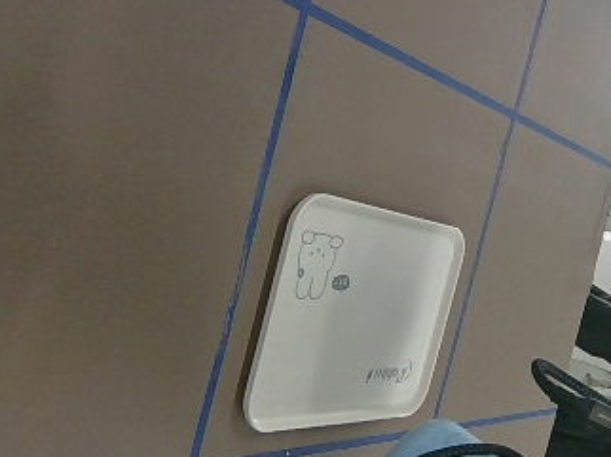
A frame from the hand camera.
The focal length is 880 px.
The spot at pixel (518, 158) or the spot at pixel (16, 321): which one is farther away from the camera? The more distant is the spot at pixel (518, 158).
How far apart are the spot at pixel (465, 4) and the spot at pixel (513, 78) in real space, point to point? The distance is about 0.146 m.
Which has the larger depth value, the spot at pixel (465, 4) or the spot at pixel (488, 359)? The spot at pixel (488, 359), by depth.
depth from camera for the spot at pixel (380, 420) Its depth is about 0.962 m.
